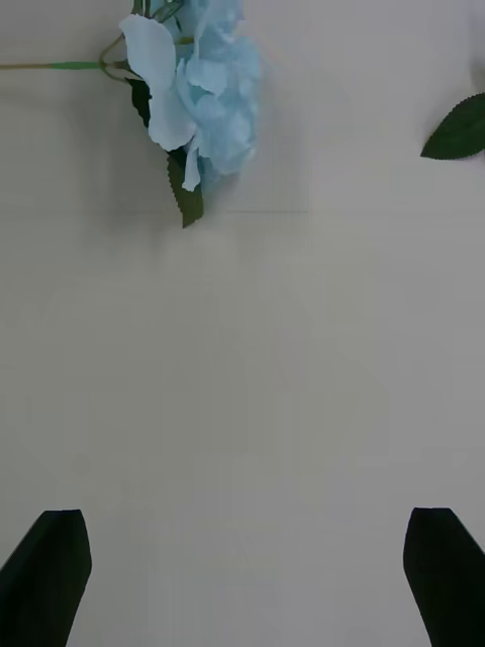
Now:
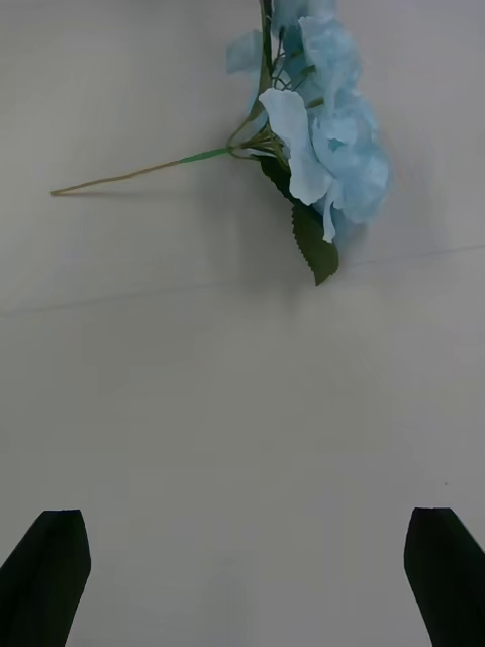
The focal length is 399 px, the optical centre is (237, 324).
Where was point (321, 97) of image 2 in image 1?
[192, 36]
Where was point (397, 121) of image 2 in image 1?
[283, 71]
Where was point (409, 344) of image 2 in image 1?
[258, 294]
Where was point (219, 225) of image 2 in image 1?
[90, 149]
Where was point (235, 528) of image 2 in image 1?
[82, 446]
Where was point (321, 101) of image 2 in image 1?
[192, 40]
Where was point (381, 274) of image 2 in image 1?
[243, 225]
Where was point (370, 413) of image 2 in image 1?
[214, 352]
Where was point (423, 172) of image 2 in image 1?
[298, 130]
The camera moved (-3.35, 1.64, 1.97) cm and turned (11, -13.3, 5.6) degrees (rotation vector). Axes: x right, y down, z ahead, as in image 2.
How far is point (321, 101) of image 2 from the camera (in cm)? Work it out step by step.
In image 1: (192, 40)
Lens distortion: too large to triangulate
Estimated depth ≈ 22.9 cm
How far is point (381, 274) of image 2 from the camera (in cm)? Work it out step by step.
In image 1: (243, 225)
Lens distortion: small
Corrected for the turn = (243, 225) rotated by (-11, 13.3, -5.6) degrees = (330, 297)
Disparity in x = 330 − 381 = -51 px
Pixels from centre = 330 − 237 = 93 px
Depth = (focal length × move right − pixels from centre × move ahead) ÷ disparity = (399 × (-3.35) − 93 × 1.97) ÷ (-51) = (-1336.65 − 183.21) ÷ (-51) = -1519.86 ÷ (-51) = 29.8 cm
